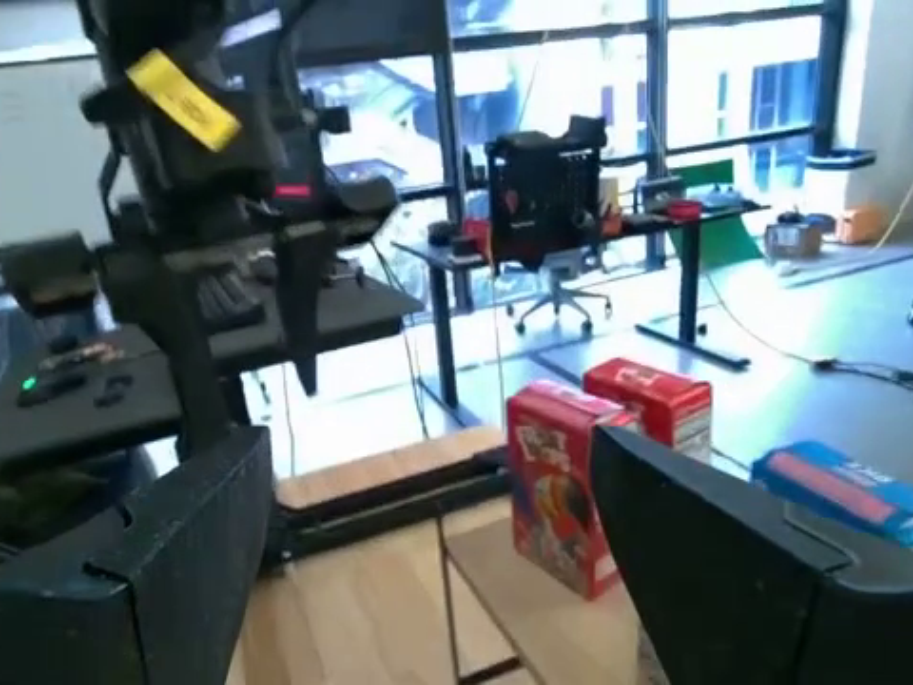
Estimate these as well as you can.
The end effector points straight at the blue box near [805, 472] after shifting 18.8 cm to the right and 10.2 cm down.
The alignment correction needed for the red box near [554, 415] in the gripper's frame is 9.6 cm to the right and 12.0 cm down.
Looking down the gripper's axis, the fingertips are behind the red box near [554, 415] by 24.5 cm.
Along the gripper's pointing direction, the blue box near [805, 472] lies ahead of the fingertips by 15.1 cm.
